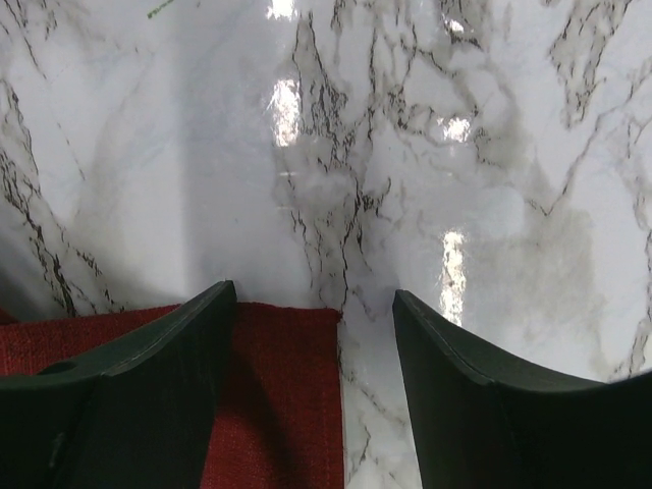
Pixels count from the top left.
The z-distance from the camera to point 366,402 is 16.4 centimeters.
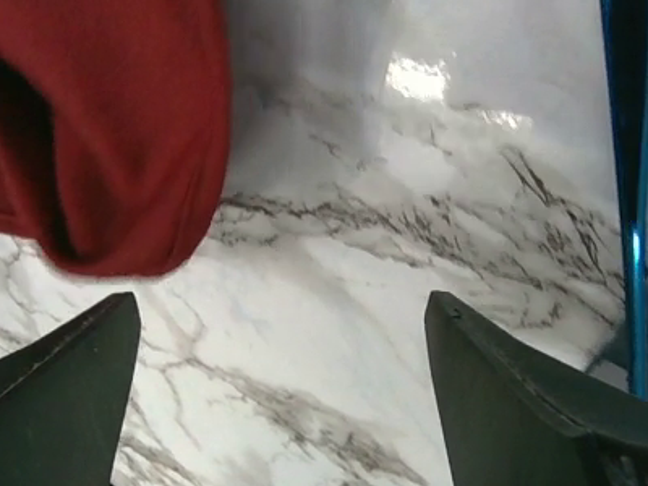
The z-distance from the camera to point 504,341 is 11.2 centimeters.
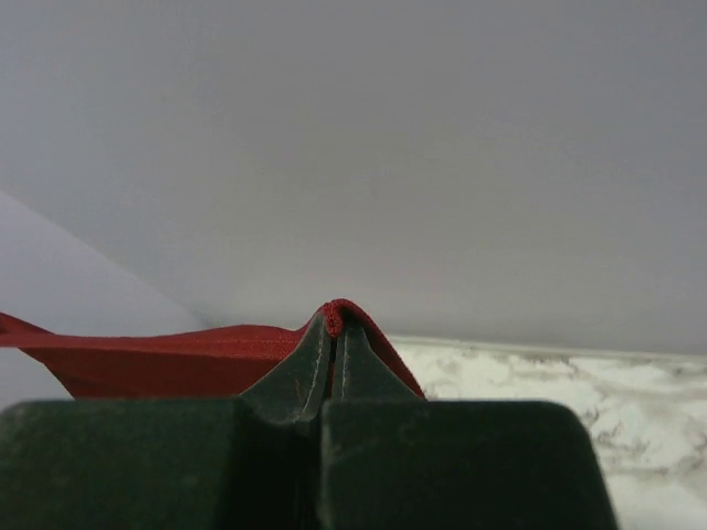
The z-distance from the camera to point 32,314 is 75.5 centimeters.
